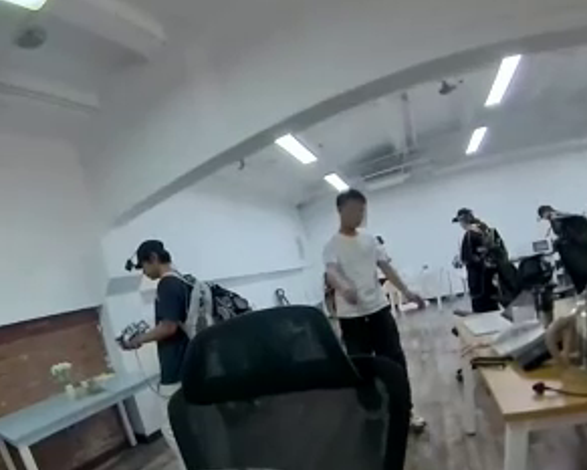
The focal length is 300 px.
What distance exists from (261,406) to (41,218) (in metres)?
2.580

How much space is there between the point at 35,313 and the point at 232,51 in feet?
7.838

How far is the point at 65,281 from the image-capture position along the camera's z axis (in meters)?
2.096

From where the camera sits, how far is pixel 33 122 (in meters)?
2.124

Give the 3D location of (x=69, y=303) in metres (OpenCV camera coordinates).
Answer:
(-1.839, 0.484, 2.070)

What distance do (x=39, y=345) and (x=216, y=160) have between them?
6.526 feet

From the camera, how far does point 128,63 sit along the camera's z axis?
89.55 inches

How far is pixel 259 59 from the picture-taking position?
6.339ft

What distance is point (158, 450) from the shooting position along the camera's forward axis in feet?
6.582

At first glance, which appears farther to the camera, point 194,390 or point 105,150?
point 105,150

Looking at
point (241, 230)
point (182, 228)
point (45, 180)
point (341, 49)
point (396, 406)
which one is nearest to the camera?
point (396, 406)

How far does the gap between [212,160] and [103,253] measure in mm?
1377

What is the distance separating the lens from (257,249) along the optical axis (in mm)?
4994

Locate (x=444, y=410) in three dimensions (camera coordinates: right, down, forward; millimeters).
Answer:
(1141, 1188, 1886)

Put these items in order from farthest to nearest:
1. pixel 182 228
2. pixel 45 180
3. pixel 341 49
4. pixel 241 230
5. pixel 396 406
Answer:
1. pixel 241 230
2. pixel 182 228
3. pixel 45 180
4. pixel 341 49
5. pixel 396 406

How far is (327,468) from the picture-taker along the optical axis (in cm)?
48.2

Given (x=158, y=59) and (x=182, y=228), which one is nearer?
(x=158, y=59)

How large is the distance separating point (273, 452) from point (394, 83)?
1884 millimetres

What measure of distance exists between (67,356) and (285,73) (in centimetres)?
264.7

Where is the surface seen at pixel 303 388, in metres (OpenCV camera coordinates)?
(0.026, 0.292, 0.540)

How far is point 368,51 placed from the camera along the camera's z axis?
1684mm

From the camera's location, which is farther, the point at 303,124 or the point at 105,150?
the point at 105,150

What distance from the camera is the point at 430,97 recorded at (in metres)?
4.392
